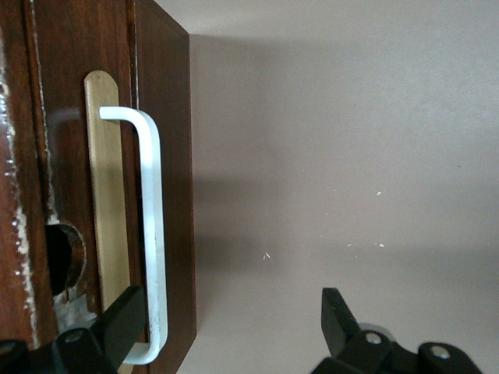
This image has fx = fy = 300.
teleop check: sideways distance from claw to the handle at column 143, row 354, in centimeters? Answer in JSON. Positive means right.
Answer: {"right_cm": -6.1}
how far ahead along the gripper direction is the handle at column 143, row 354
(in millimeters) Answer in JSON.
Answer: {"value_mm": 28}
